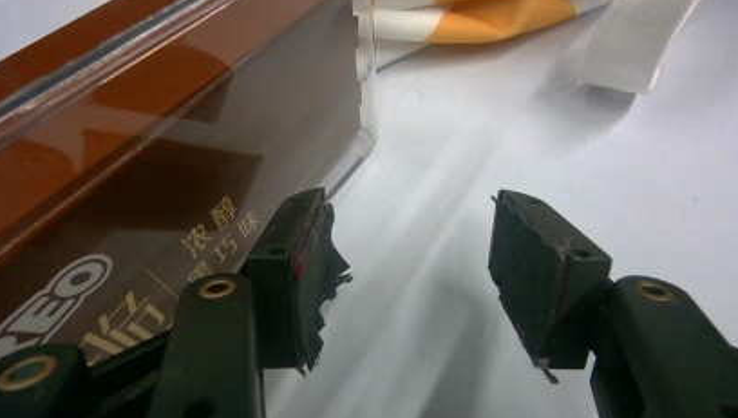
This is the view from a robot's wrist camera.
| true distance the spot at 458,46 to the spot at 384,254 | 12 centimetres |
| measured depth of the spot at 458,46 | 19 centimetres |
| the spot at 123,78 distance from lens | 7 centimetres |
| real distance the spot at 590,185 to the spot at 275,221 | 11 centimetres |
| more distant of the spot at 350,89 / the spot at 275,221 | the spot at 350,89 |
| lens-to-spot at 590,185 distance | 14 centimetres |
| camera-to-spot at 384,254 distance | 13 centimetres |
